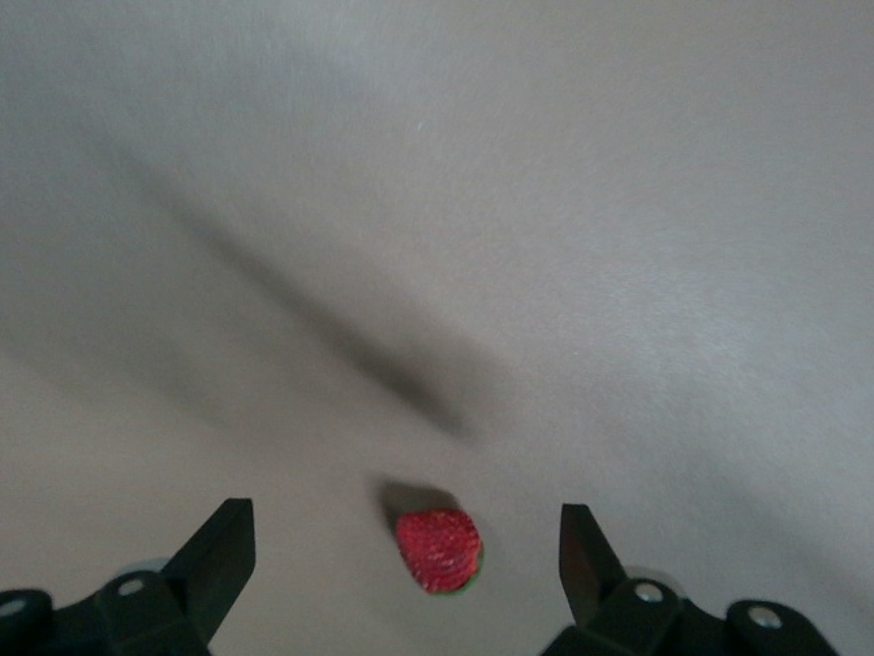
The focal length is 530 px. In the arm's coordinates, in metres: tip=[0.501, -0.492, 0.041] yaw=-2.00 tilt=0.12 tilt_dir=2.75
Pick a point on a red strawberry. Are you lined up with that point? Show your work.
Red strawberry: at (439, 540)
Going straight down, the gripper lands at: (414, 467)
Gap right in the image ≈ 0.009 m
Gap up in the image ≈ -0.025 m
Image right, in the arm's axes = (cos(yaw), sin(yaw)) = (cos(-2.00), sin(-2.00)) = (-0.416, -0.909)
Image up, in the arm's axes = (-sin(yaw), cos(yaw)) = (0.909, -0.416)
Move = gap right * image right + gap up * image up = 0.009 * (-0.416, -0.909) + (-0.025) * (0.909, -0.416) = (-0.026, 0.002) m
Goal = tip + move = (0.501, -0.492) + (-0.026, 0.002) = (0.475, -0.490) m
Length of the move = sqrt((-0.026)^2 + 0.002^2) = 0.026 m
Lined up (within 0.02 m)? 0.026 >= 0.02, so no
